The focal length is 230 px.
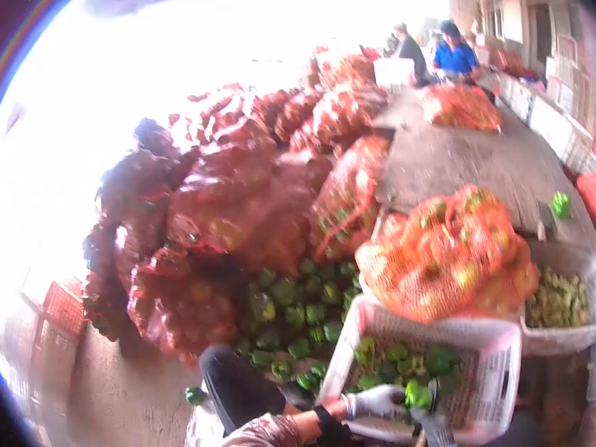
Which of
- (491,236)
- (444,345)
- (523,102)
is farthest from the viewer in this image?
(523,102)

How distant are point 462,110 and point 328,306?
3.818 ft

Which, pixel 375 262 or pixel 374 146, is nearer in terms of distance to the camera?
pixel 375 262

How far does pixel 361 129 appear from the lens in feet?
4.516

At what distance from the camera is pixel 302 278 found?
3.181 ft

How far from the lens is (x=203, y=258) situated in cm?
100.2

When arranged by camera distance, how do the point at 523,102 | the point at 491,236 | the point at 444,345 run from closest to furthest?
1. the point at 491,236
2. the point at 444,345
3. the point at 523,102

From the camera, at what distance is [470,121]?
829mm

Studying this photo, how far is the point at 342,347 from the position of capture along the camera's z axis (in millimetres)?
532

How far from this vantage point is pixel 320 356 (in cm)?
79.0

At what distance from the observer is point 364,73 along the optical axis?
2.546 meters

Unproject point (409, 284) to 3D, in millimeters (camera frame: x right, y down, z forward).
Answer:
(246, 134, 454)

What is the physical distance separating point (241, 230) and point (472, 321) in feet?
3.072

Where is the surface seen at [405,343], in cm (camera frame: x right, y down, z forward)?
(38.4, 43.7, 68.6)

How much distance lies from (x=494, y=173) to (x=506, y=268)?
1.707 ft

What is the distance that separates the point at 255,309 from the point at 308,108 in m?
1.729

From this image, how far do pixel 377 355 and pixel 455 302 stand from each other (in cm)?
45.1

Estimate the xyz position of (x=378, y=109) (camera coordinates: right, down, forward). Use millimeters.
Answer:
(510, -781, 1334)

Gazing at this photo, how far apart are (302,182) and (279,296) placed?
2.106 ft

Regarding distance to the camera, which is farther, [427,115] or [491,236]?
[427,115]

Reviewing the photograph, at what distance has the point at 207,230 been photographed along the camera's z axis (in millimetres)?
984

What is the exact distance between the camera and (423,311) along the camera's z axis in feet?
1.404

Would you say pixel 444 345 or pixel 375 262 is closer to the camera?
pixel 375 262
